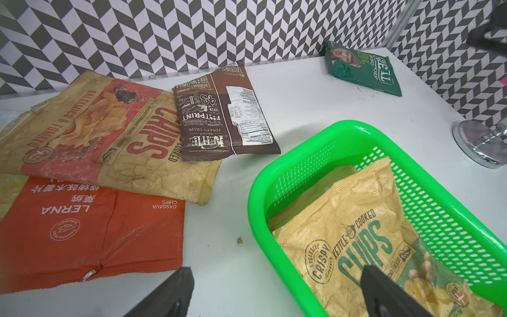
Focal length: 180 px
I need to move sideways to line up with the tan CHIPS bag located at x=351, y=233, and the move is 0.119 metres to the right.
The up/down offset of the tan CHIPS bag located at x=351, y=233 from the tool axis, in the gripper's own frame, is 0.104 metres down.
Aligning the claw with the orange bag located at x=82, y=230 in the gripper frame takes 0.222 metres to the left and 0.071 metres down.
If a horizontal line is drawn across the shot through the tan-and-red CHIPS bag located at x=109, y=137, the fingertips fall below it.
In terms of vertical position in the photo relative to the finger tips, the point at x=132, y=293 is further down.
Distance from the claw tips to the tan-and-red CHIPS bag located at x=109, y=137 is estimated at 0.302 metres.
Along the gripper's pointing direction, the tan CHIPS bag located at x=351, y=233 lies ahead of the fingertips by 0.124 metres.
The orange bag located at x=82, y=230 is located 0.252 metres from the end effector's fingertips.
